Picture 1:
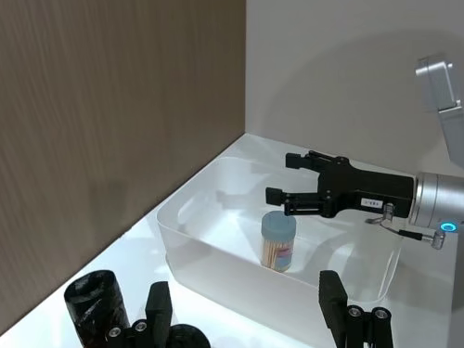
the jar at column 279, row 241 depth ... 20.1 inches
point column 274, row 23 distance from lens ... 30.4 inches
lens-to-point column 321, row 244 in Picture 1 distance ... 23.7 inches
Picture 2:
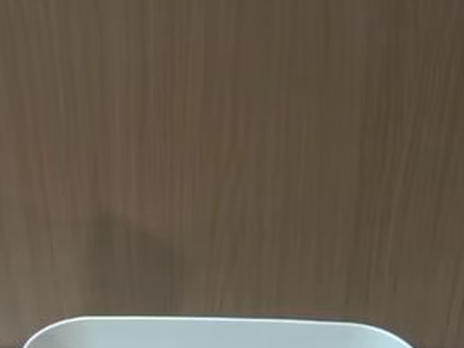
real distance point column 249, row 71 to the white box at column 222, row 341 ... 6.4 inches
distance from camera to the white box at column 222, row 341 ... 12.9 inches
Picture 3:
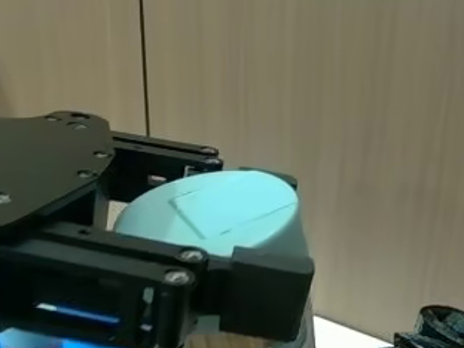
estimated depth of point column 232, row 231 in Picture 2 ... 17.1 inches
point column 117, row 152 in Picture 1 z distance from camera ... 22.3 inches
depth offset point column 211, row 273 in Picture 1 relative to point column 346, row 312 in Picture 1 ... 12.4 inches
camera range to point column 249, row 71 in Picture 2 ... 15.4 inches
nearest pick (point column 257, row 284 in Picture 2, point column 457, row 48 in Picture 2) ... Point column 457, row 48 in Picture 2
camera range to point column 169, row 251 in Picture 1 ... 19.8 inches
